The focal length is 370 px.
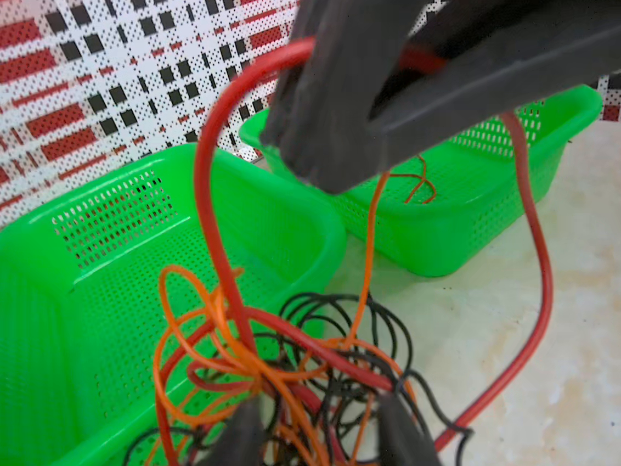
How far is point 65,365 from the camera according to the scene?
358 mm

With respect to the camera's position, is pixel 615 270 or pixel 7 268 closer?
pixel 615 270

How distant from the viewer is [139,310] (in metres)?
0.41

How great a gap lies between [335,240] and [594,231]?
25.6cm

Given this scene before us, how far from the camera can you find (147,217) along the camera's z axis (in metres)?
0.51

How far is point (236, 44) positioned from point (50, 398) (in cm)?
54.8

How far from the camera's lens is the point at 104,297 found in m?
0.44

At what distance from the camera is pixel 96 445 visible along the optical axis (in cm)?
18.4

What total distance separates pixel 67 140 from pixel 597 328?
0.63 m

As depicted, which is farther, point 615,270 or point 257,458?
point 615,270

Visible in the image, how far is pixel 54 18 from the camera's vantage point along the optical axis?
46.2 cm

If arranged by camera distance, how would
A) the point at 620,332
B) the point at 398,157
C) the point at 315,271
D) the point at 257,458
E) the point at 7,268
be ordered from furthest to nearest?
the point at 7,268 → the point at 620,332 → the point at 315,271 → the point at 257,458 → the point at 398,157

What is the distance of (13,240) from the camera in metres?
0.42

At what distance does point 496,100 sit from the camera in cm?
6.0

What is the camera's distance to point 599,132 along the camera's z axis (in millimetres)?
458

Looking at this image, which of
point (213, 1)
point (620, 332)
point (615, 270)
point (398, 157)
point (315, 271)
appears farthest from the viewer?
point (213, 1)

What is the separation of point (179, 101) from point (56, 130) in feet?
0.59

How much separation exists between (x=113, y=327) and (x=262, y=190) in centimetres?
20.6

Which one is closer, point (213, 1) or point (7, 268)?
point (7, 268)

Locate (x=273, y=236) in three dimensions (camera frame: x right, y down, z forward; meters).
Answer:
(-0.037, 0.003, 0.377)

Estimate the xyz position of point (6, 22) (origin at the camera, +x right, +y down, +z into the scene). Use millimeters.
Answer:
(-364, -237, 434)

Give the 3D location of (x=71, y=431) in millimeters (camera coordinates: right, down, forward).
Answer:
(-181, 140, 293)
